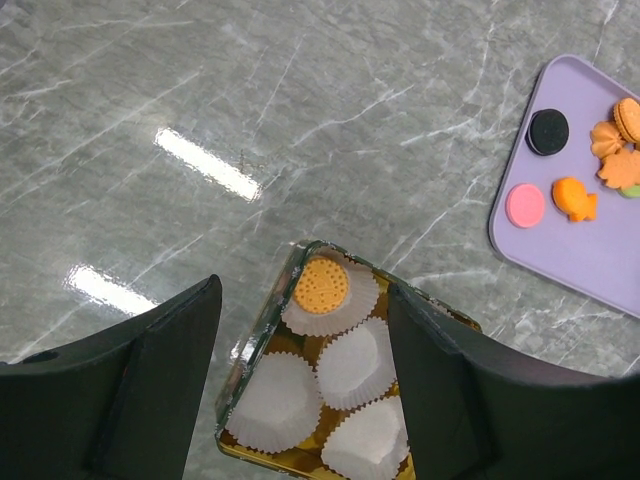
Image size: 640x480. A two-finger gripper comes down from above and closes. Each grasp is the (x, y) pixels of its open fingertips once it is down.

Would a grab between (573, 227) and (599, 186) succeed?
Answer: No

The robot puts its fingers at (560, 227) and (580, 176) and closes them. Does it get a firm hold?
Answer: Yes

